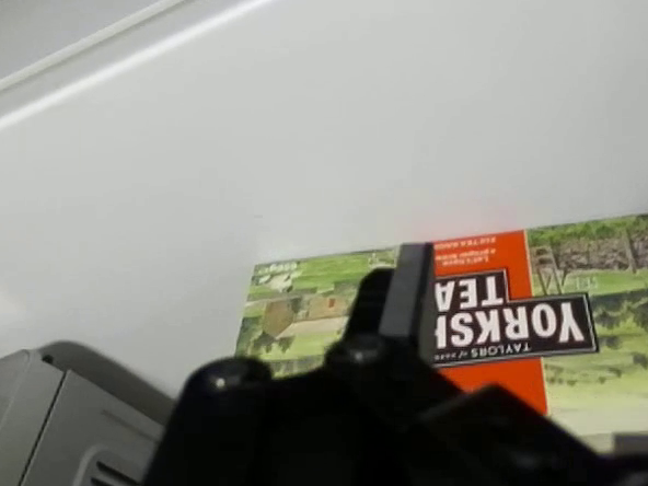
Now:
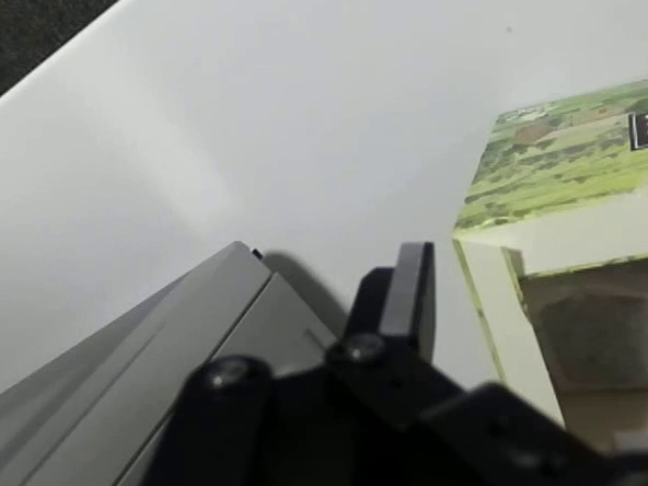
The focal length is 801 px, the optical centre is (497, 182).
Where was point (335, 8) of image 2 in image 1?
[102, 206]
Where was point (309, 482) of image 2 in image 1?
on the gripper
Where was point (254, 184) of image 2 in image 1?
[39, 309]
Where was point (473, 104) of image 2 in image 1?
[229, 264]
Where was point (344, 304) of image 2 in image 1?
[129, 376]
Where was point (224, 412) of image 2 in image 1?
on the gripper
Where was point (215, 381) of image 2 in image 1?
on the gripper
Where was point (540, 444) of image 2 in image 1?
on the gripper
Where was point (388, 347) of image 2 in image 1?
on the gripper
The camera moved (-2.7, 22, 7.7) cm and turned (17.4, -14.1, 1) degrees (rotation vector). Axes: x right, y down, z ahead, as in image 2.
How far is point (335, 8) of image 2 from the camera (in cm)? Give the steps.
In image 1: (102, 206)
Lens distortion: small
With the camera's turn undone = (102, 206) rotated by (-17.4, 14.1, -1) degrees = (314, 453)
Shift in y = 453 - 8 = 445 px
Pixels from centre = 453 - 182 = 271 px
Depth = (focal length × move down - pixels from centre × move ahead) / shift = (801 × 22 - 271 × 7.7) / 445 = (17622 - 2086.7) / 445 = 15535.3 / 445 = 34.9 cm
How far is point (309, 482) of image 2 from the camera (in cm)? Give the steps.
In image 1: it moves with the camera, so can't triangulate
Depth by eye ≈ 11.4 cm
